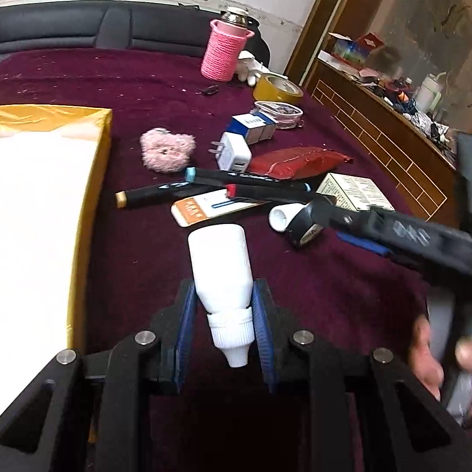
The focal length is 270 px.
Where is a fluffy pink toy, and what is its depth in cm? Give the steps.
Position in the image: (167, 151)
Edges: (140, 145), (190, 158)
Apparent size = √((190 - 140)² + (158 - 145)²) = 52 px
Real size ≈ 5.6 cm
Distance = focal length × real size / apparent size = 270 × 5.6 / 52 = 29.1 cm
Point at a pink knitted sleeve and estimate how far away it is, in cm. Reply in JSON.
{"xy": [223, 52], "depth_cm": 50.2}
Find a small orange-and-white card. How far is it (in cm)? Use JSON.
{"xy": [200, 209], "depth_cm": 24.1}
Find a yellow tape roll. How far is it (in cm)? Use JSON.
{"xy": [277, 88], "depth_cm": 50.5}
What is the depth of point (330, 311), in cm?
22.4
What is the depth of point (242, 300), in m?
0.109
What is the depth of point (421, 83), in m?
0.890
